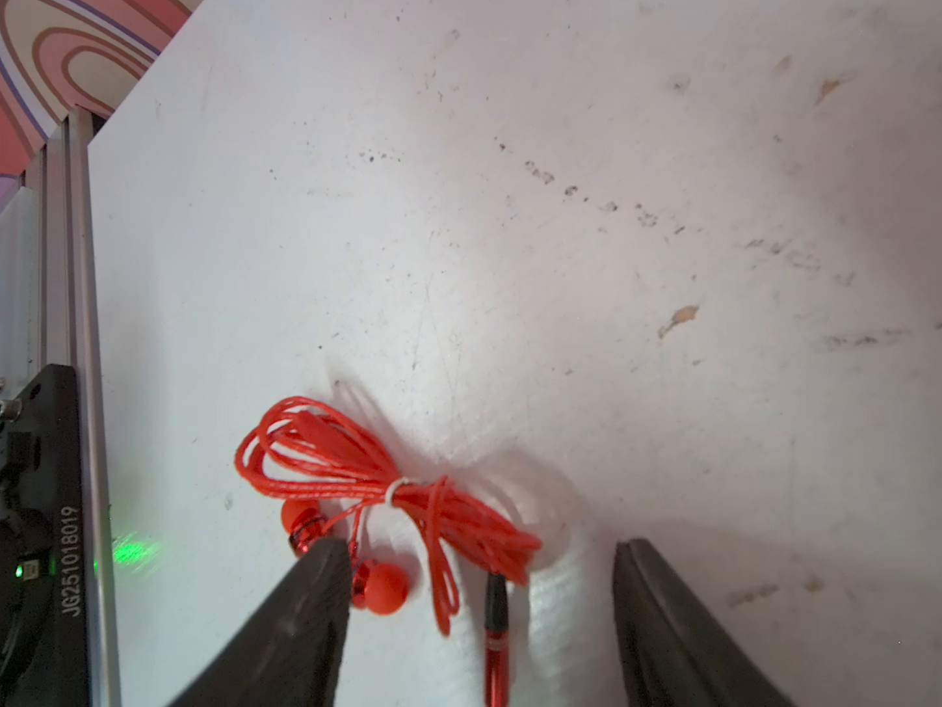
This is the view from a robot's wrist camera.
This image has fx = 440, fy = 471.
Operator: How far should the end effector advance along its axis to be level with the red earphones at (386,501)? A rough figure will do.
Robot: 3cm.
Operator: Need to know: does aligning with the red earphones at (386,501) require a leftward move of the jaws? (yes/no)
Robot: Yes.
